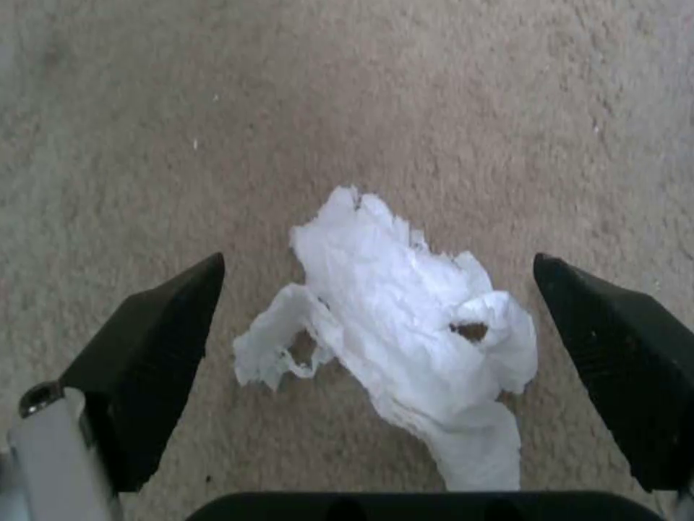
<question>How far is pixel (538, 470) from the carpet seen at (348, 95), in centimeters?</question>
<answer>13</answer>
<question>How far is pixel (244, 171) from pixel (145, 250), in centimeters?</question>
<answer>5</answer>
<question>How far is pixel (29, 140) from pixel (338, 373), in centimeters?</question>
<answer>16</answer>
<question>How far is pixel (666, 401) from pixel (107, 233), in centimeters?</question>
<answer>19</answer>
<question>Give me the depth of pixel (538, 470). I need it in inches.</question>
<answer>5</answer>
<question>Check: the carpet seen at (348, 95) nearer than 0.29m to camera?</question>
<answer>Yes.</answer>
